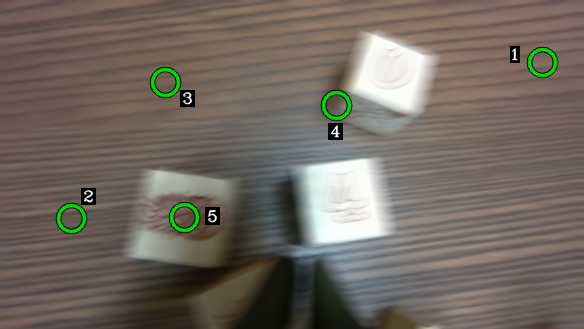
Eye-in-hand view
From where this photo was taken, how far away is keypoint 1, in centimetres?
Depth: 17.3 centimeters.

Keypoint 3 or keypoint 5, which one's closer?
It looks like keypoint 5 is nearer.

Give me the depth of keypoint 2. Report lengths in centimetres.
Roughly 12.6 centimeters from the viewpoint.

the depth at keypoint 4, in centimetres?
I'd estimate 14.4 centimeters.

